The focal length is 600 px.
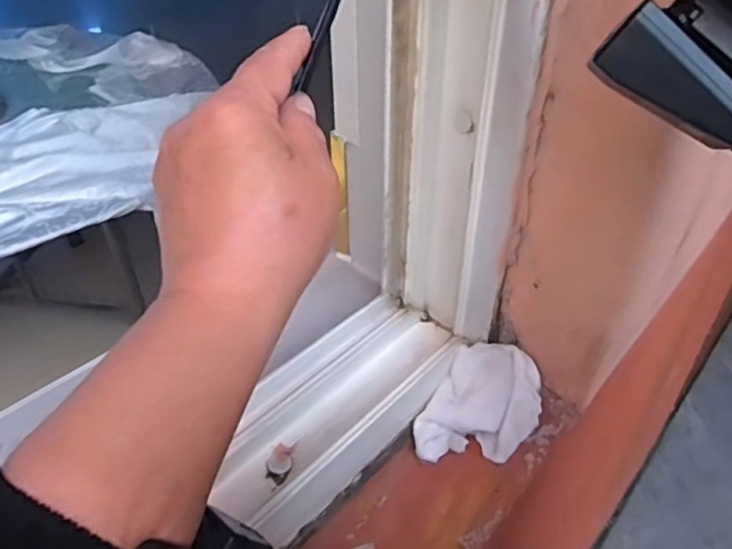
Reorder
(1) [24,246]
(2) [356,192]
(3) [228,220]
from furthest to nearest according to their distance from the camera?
(1) [24,246] → (2) [356,192] → (3) [228,220]

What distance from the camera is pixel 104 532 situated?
17.5 centimetres

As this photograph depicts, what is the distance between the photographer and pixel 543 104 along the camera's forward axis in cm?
38.9

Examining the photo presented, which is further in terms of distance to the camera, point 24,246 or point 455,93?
point 24,246

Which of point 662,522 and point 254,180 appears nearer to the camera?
point 254,180

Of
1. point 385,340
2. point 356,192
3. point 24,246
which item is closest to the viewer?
point 385,340

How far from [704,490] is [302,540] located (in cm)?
165.0

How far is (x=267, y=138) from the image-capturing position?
224 millimetres

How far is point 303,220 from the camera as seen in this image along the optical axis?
0.23m

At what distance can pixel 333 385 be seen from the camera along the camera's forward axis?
18.31 inches

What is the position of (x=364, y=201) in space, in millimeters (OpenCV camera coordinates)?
(0, -67, 556)

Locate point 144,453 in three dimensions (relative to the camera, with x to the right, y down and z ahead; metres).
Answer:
(-0.065, 0.053, 0.186)

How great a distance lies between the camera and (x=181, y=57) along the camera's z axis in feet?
7.13

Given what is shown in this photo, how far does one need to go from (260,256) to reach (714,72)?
0.609 ft

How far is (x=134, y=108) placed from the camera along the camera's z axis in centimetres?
173.7

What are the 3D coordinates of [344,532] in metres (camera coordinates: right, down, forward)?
(-0.014, 0.177, 0.413)

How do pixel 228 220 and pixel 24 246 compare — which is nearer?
pixel 228 220

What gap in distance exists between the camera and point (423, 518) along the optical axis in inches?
16.66

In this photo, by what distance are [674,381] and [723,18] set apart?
186.2 centimetres

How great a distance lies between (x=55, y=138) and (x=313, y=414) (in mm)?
1438

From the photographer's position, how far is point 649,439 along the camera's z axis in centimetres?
167.2

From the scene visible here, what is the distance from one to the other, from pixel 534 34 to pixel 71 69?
209.5cm

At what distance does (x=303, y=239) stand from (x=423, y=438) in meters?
0.28
